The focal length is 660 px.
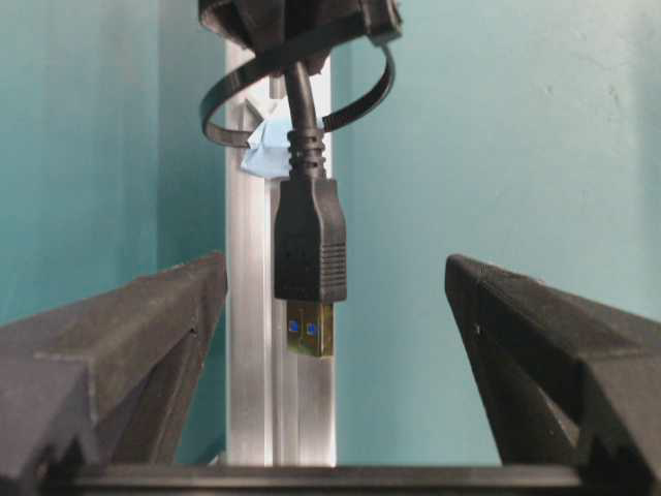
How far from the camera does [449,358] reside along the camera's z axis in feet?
0.705

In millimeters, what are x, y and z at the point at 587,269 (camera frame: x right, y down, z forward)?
(91, 9, 223)

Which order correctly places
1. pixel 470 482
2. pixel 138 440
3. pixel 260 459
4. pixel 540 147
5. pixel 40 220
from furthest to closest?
pixel 540 147 > pixel 40 220 > pixel 260 459 > pixel 138 440 > pixel 470 482

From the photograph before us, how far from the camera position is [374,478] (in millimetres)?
68

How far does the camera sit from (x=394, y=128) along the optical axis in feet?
0.720

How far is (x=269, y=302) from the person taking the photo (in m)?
0.182

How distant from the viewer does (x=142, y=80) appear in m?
0.208

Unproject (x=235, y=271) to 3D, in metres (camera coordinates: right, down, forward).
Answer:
(-0.023, 0.008, 0.181)

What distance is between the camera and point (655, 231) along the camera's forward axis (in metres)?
0.227

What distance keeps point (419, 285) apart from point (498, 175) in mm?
47

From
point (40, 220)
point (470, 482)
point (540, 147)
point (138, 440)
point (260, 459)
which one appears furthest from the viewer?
point (540, 147)

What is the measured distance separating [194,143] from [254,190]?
3.8cm

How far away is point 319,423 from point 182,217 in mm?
76

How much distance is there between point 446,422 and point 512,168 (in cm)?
8.7

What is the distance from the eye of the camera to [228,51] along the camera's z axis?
19.3 cm

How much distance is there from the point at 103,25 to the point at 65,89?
24 millimetres

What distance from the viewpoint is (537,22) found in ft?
0.750

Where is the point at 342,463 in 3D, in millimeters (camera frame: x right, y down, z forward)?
(7, 70, 208)

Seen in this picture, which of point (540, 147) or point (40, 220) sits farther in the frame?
point (540, 147)

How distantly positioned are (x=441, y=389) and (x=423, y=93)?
0.323 feet

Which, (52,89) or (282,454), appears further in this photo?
(52,89)

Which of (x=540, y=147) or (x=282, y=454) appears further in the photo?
(x=540, y=147)

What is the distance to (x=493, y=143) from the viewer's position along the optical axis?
0.223m
